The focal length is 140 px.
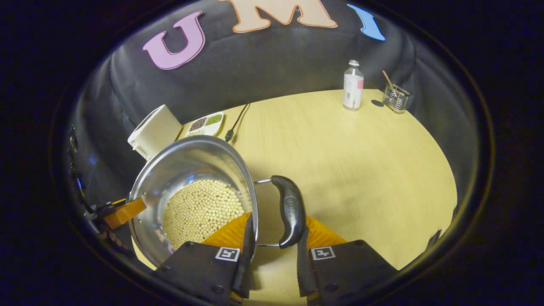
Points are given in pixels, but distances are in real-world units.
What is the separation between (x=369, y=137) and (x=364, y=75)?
38.8 cm

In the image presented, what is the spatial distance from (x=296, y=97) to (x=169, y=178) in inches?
19.99

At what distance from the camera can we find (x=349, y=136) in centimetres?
31.3

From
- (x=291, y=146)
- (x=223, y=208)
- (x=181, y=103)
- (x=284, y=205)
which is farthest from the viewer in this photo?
(x=181, y=103)

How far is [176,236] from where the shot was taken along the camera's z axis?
0.530ft

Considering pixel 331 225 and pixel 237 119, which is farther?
pixel 237 119

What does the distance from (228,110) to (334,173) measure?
47.8 centimetres

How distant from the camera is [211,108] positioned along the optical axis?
1.628 ft

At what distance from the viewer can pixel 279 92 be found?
1.611ft

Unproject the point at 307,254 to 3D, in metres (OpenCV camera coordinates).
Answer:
(0.022, 0.069, 0.061)

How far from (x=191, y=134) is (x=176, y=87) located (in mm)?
235

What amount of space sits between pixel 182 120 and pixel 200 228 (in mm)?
548

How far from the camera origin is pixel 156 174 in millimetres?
196

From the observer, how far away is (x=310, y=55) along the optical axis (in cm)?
34.4

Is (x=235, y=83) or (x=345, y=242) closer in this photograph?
(x=345, y=242)

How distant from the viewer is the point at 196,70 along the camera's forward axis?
33.5 centimetres

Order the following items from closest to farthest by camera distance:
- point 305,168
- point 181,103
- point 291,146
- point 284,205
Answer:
1. point 284,205
2. point 305,168
3. point 291,146
4. point 181,103

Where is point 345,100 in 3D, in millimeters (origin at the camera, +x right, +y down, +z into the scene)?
(238, -208, 365)

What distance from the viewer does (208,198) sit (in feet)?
0.669

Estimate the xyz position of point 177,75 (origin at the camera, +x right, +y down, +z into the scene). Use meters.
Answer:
(-0.347, -0.338, 0.320)

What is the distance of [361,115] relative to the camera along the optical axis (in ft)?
1.165

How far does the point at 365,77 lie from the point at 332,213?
62.8 centimetres
